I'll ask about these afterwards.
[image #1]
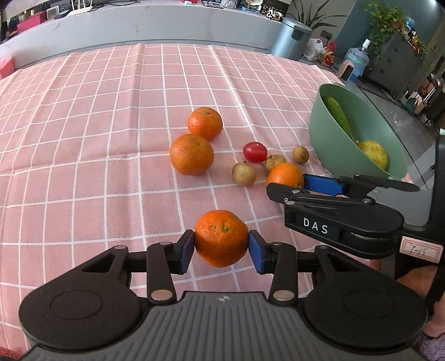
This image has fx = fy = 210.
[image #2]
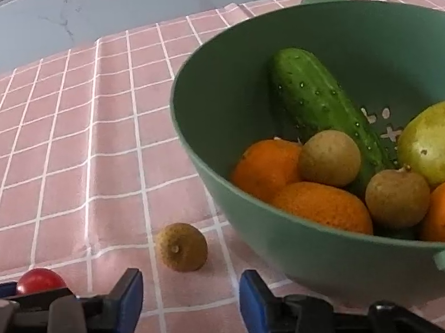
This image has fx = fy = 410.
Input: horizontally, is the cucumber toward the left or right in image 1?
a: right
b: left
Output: a
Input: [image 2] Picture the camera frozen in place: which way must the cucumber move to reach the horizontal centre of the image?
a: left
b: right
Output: a
